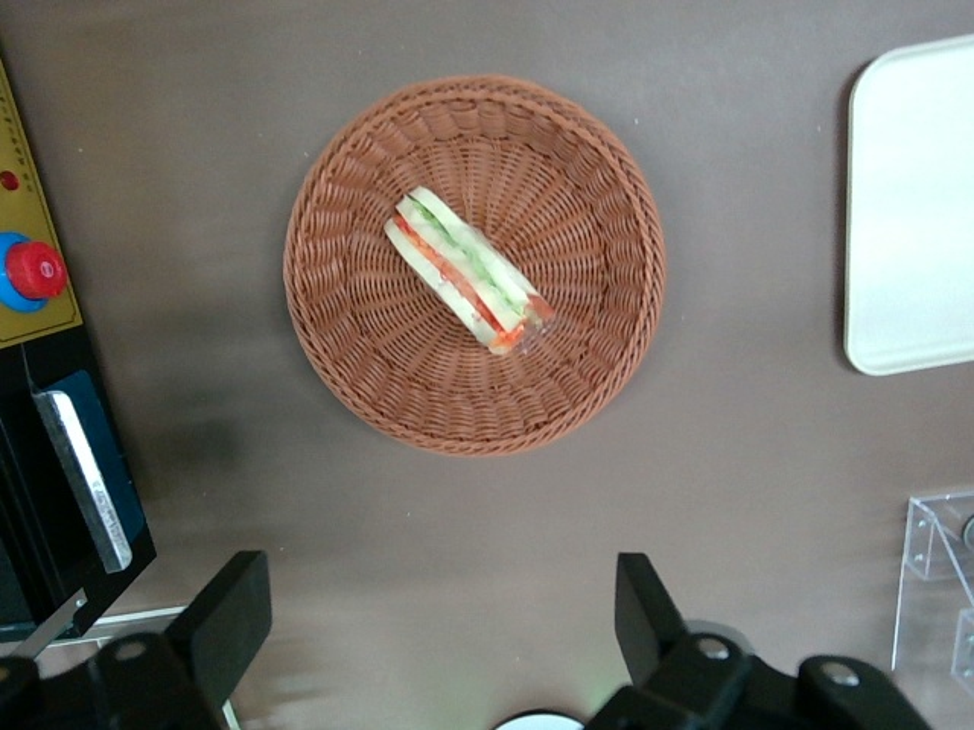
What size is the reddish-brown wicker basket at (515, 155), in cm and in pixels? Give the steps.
True size: about 29.1 cm
Opposite edges: (285, 265), (664, 265)
Size in the image = 664 - 285 = 379 px
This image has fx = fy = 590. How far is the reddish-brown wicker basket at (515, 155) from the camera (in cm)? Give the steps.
Depth = focal length * true size / size in the image = 590 * 29.1 / 379 = 45.3 cm
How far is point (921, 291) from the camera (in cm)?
51.7
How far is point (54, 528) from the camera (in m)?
0.436
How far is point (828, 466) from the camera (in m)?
0.574
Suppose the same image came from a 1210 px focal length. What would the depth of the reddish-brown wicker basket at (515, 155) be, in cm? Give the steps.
Depth = focal length * true size / size in the image = 1210 * 29.1 / 379 = 92.9 cm
